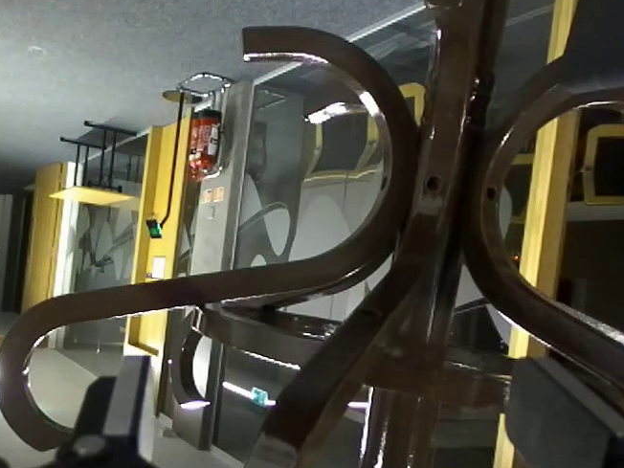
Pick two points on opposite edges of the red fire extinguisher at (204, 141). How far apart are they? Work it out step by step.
Actual size ≈ 58.1 cm
Endpoints: (201, 178), (207, 109)
Size in the image = √((207 − 201)² + (178 − 109)²) = 69 px
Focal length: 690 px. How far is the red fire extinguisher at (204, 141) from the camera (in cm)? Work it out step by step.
Distance = focal length × actual size ÷ size in the image = 690 × 58.1 ÷ 69 = 581.0 cm
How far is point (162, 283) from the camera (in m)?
0.427
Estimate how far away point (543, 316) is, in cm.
37.3
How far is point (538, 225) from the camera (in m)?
3.011
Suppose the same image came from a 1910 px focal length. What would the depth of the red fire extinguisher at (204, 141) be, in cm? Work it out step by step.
Distance = focal length × actual size ÷ size in the image = 1910 × 58.1 ÷ 69 = 1608.3 cm
